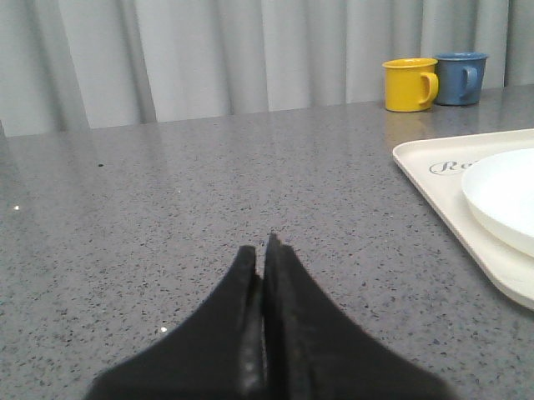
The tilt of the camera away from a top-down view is 65 deg.
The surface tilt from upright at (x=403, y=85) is 3 deg.
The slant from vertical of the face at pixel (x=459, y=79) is 2 deg.
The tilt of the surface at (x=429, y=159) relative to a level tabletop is 2 deg.
